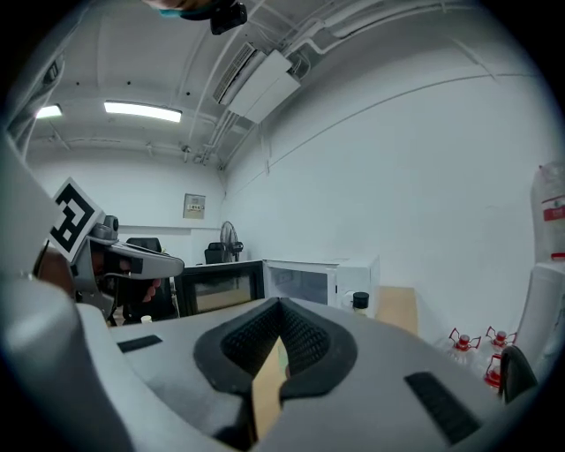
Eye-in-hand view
closest between the surface at (216,163) and the microwave at (305,282) ... the microwave at (305,282)
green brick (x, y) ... no green brick in this image
the surface at (254,158) z distance from camera ... 2.0 m
